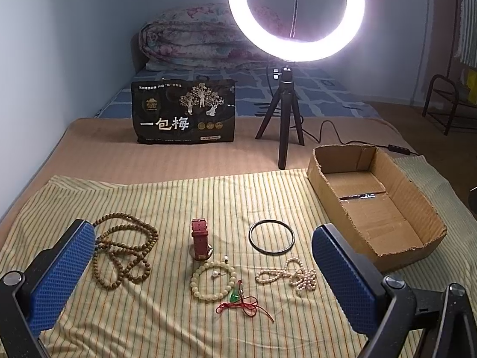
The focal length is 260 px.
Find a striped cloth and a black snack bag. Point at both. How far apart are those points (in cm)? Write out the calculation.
Striped cloth: at (131, 349), depth ≈ 22.6 cm
Black snack bag: at (172, 111), depth ≈ 58.6 cm
Offset across the image ≈ 31.0 cm
Depth offset = 58.6 - 22.6 = 36.0 cm
Total distance = sqrt(offset across the image^2 + depth offset^2) = sqrt(31.0^2 + 36.0^2) = 47.5 cm
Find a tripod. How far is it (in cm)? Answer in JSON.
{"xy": [284, 96], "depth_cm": 50.8}
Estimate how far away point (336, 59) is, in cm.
164.7
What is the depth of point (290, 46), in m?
0.455
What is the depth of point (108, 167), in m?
0.532
